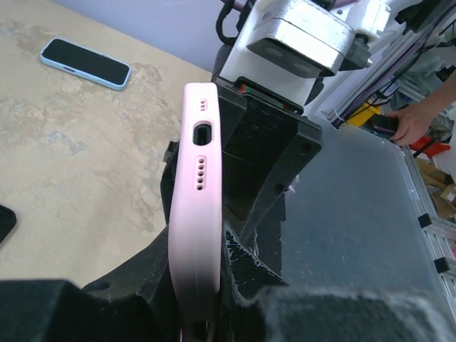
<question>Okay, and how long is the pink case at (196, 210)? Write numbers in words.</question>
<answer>three inches</answer>
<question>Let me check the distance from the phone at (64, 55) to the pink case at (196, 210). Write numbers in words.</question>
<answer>twenty-four inches</answer>
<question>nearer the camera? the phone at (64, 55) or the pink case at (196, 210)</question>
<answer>the pink case</answer>
